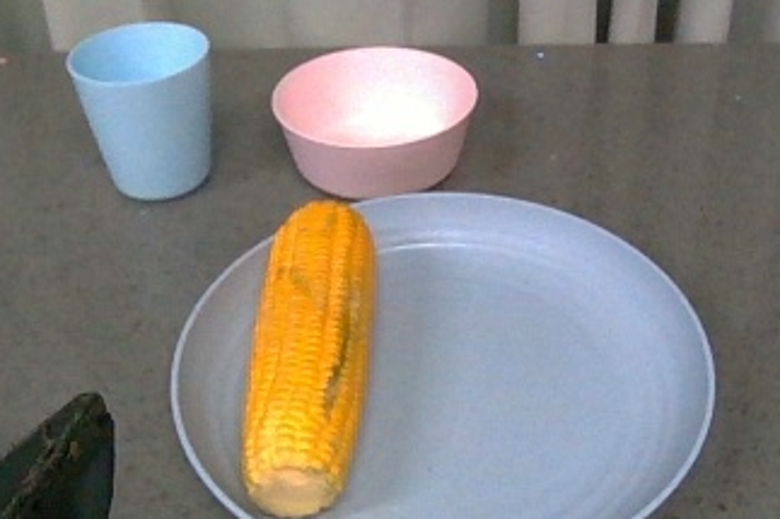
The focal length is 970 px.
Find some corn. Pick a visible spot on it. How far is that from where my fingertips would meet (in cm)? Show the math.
Where the fingertips would meet: pixel (503, 415), depth ≈ 10.0 cm
Corn: pixel (312, 356), depth ≈ 37.3 cm
Forward = object depth − fingertip depth = 37.3 − 10.0 = 27.3 cm
Right of the fingertips ≈ -5.3 cm
Down from the fingertips ≈ 3.8 cm
Total distance = √(forward² + right² + down²) = √(27.3² + (-5.3)² + 3.8²) = 28.1 cm
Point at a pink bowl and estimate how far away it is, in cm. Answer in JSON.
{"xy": [373, 117], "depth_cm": 60.3}
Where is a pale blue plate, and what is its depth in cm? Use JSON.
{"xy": [573, 382], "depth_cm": 41.7}
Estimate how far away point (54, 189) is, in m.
0.559
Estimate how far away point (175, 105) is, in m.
0.512
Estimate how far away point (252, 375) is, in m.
0.380
